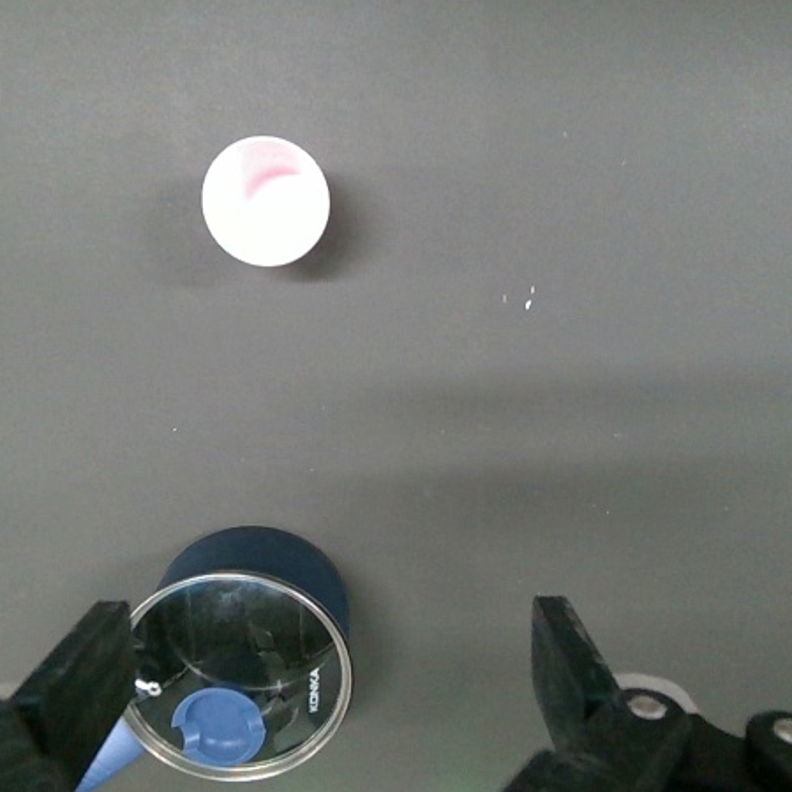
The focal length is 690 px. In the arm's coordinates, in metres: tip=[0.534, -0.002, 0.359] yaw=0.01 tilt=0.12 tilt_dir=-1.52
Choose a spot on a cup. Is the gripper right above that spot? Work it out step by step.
Cup: pixel (265, 203)
Going straight down, the gripper lands at: (361, 371)
Offset right in the image ≈ -0.065 m
Offset up in the image ≈ 0.124 m
Image right, in the arm's axes = (cos(yaw), sin(yaw)) = (cos(0.01), sin(0.01)) = (1.000, 0.010)
Image up, in the arm's axes = (-sin(yaw), cos(yaw)) = (-0.010, 1.000)
Move = offset right × image right + offset up × image up = -0.065 × (1.000, 0.010) + 0.124 × (-0.010, 1.000) = (-0.066, 0.123) m
Target = tip + move = (0.534, -0.002) + (-0.066, 0.123) = (0.468, 0.121) m
Distance to move = √((-0.066)² + 0.123²) = 0.140 m
Lined up (within 0.02 m)? 0.140 ≥ 0.02, so no
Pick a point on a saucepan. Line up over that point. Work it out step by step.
Saucepan: pixel (242, 651)
Going straight down, the gripper lands at: (361, 371)
Offset right in the image ≈ -0.093 m
Offset up in the image ≈ -0.199 m
Image right, in the arm's axes = (cos(yaw), sin(yaw)) = (cos(0.01), sin(0.01)) = (1.000, 0.010)
Image up, in the arm's axes = (-sin(yaw), cos(yaw)) = (-0.010, 1.000)
Move = offset right × image right + offset up × image up = -0.093 × (1.000, 0.010) + (-0.199) × (-0.010, 1.000) = (-0.091, -0.200) m
Target = tip + move = (0.534, -0.002) + (-0.091, -0.200) = (0.443, -0.202) m
Distance to move = √((-0.091)² + (-0.200)²) = 0.220 m
Lined up before the move (within 0.02 m)? 0.220 ≥ 0.02, so no
